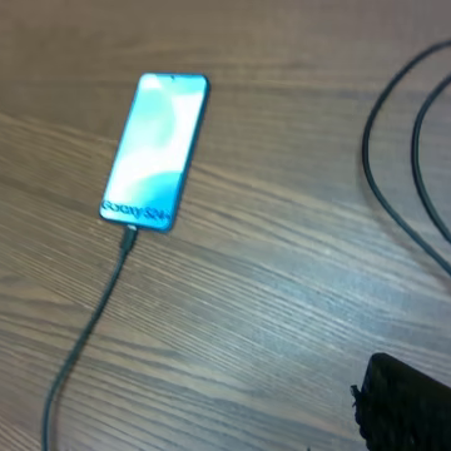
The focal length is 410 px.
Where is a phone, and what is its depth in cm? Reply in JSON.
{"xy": [139, 204], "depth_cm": 37.8}
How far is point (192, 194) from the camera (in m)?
0.372
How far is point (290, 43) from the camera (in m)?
0.383
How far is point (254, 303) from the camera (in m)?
0.328
